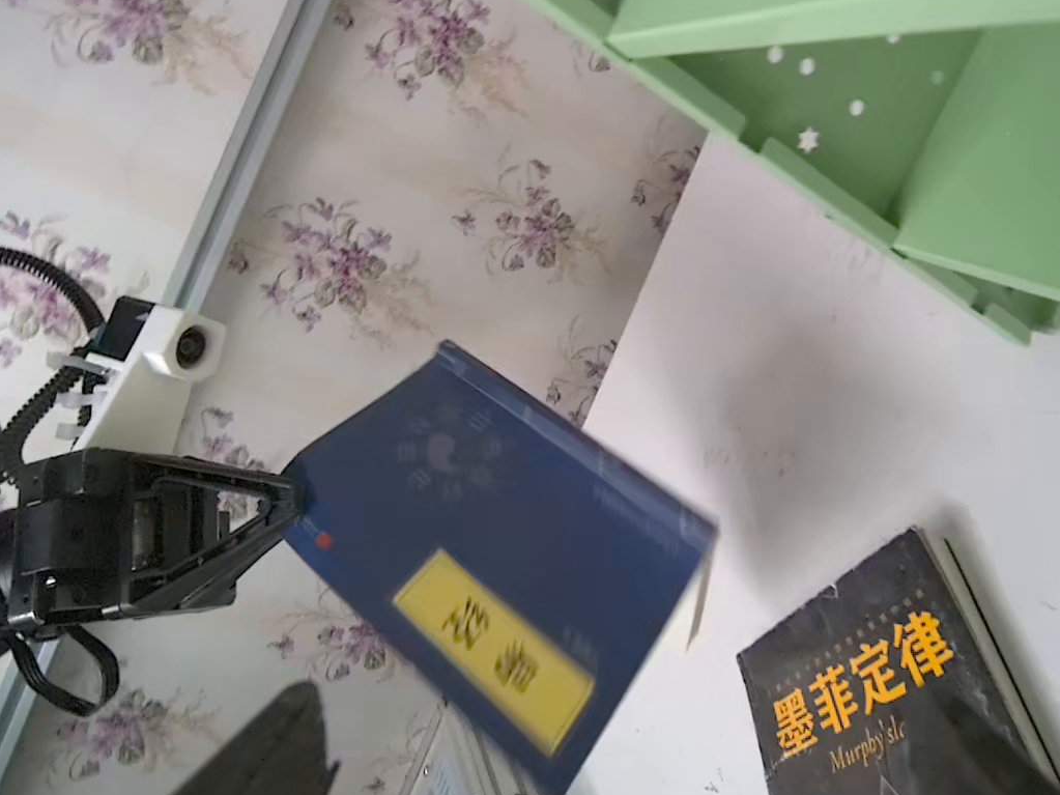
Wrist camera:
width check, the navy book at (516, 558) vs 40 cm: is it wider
nope
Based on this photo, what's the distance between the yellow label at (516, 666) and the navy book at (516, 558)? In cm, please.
4.7
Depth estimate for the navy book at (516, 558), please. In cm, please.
33.0
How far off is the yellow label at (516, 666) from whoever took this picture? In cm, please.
29.8
